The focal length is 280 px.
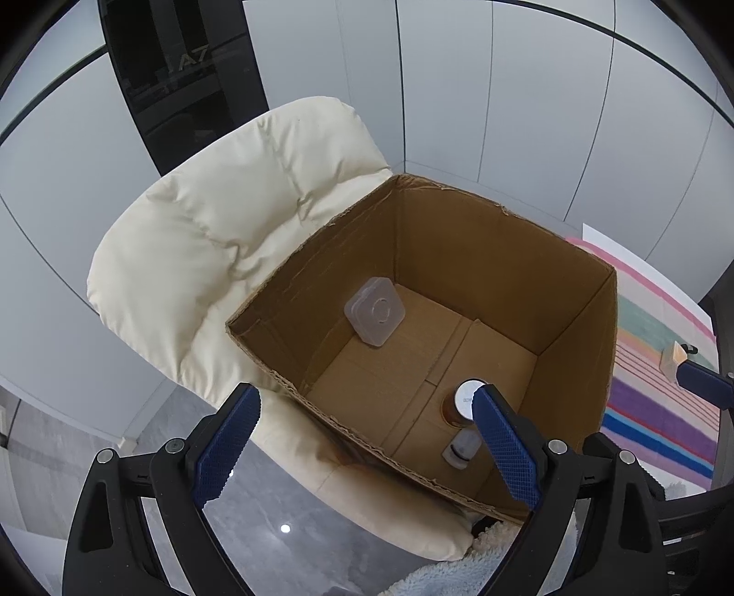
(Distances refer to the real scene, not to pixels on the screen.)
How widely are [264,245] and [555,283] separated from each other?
413 mm

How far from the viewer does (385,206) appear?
13.76 inches

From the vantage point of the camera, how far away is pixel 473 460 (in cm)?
32.5

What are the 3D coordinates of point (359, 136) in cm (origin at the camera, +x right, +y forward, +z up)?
(-1.0, 42.1, 29.9)

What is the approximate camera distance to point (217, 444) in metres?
0.07

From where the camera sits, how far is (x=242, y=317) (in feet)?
0.74

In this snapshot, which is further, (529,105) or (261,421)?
(529,105)

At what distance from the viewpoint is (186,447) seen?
0.07 m

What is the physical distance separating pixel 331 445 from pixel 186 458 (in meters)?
0.24

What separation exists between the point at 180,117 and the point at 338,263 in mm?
636

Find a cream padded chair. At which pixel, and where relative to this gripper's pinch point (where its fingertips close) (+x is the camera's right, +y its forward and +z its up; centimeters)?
(220, 242), offset (-19.6, 21.0, 12.7)

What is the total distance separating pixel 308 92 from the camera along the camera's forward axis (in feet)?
2.40

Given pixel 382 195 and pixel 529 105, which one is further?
pixel 529 105

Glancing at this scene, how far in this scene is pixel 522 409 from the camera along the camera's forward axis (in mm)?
347

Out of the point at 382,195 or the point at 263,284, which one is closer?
the point at 263,284

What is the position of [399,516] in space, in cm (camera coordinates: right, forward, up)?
(3.2, 21.2, -19.3)

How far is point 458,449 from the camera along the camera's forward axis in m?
0.32

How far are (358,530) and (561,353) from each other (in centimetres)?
67.8
